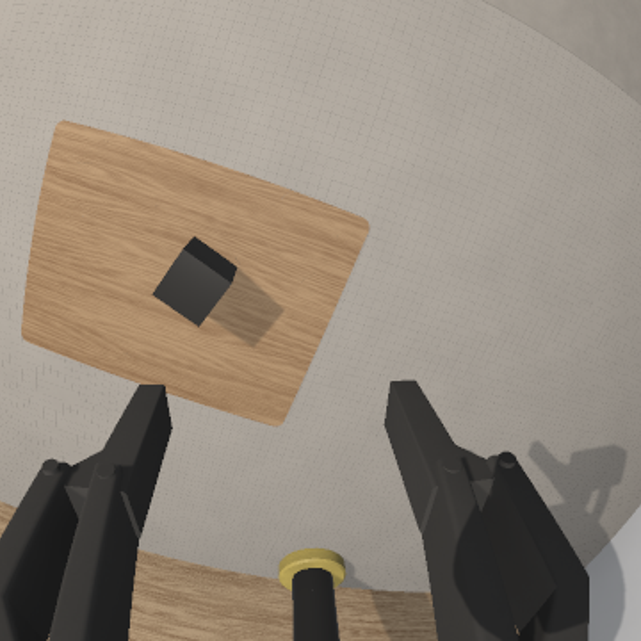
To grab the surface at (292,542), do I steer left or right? right
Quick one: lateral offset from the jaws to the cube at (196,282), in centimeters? left: 5.9
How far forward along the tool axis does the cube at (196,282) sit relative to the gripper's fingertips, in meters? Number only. 0.194
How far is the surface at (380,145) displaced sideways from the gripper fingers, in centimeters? right: 8.4
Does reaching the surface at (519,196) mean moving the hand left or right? right
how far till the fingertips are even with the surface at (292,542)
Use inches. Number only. 9.0
